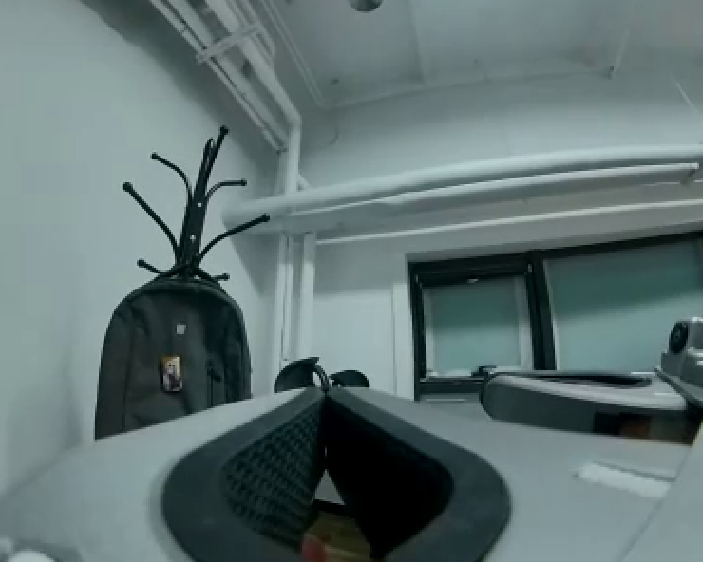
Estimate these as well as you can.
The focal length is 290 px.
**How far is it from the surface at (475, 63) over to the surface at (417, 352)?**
2.28 m

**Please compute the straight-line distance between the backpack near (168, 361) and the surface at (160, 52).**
1.75 m

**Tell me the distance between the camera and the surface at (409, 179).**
1.44 m

